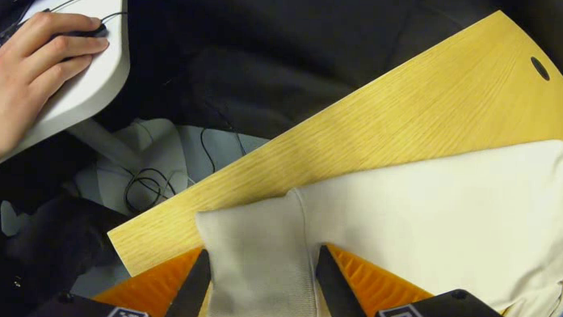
Work out how far the white desk at pixel 92,85 is from the camera's viewpoint. [cm] A rough figure will do. Digits only. 16
What depth does the camera see the ribbed cuff at pixel 258,271 at? [cm] A rough figure will do. Digits only. 14
How much extra depth does pixel 207,31 have over pixel 400,185? [cm] A rough figure will do. Digits only. 51
Looking at this photo, is pixel 151,119 farther from the camera than pixel 269,233? Yes.
How far does the camera sit from pixel 271,157? [cm] A rough figure will do. Digits only. 17
How far off is pixel 368,193 from whoever took this picture? [cm] A rough figure will do. Digits only. 16
Find the real distance, not the image one, between pixel 269,233 and the white desk at pixel 92,85. [cm] A rough figure will do. Digits only. 19
depth of pixel 58,72
[cm] A rough figure will do. Digits only. 14
